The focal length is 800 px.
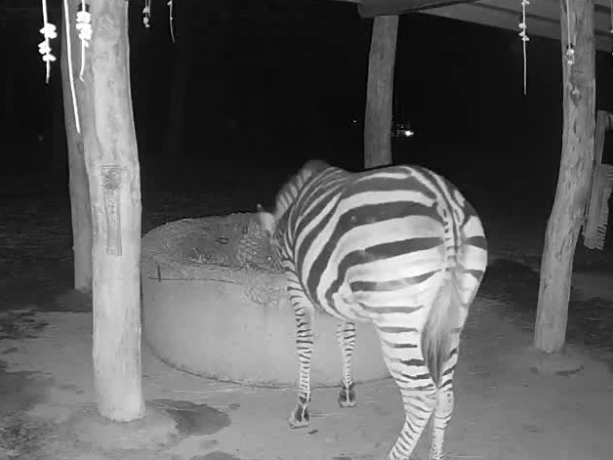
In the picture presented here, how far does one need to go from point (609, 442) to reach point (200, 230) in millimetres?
3846

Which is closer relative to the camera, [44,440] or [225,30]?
[44,440]

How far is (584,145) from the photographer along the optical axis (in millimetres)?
6321

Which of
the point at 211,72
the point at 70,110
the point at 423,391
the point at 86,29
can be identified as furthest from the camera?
the point at 211,72

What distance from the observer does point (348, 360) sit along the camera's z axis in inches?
215

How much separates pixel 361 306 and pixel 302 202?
1090 millimetres

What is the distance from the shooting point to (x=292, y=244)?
5.23 m

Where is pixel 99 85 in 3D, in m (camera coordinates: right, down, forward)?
(-1.22, -0.85, 4.60)

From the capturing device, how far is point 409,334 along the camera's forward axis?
4.28 m

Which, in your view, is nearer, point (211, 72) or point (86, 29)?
point (86, 29)

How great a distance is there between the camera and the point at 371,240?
436 centimetres

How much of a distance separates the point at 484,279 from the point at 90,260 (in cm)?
428

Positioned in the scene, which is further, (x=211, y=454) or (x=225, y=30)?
(x=225, y=30)

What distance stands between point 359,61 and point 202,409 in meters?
21.7

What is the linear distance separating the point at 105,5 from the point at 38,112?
34.0m

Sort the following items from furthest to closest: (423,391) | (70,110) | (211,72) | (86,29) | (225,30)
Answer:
(211,72) > (225,30) > (70,110) > (423,391) > (86,29)

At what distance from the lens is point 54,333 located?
6722 millimetres

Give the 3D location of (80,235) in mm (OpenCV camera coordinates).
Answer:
(-2239, 57, 7723)

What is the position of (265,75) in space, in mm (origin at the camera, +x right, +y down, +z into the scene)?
(-1720, -6428, 33342)

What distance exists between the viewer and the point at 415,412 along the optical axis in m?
4.33

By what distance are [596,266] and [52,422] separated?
6.83 metres

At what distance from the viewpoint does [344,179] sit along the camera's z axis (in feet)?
16.6

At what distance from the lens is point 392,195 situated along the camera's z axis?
446 cm
